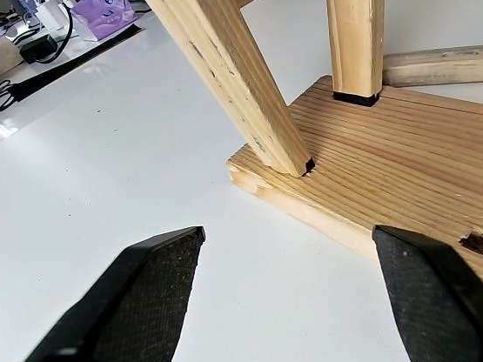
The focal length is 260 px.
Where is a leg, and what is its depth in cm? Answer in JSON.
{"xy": [204, 19], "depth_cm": 11.0}
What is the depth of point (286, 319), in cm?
15.7
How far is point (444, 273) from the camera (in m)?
0.061
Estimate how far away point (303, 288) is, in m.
0.167
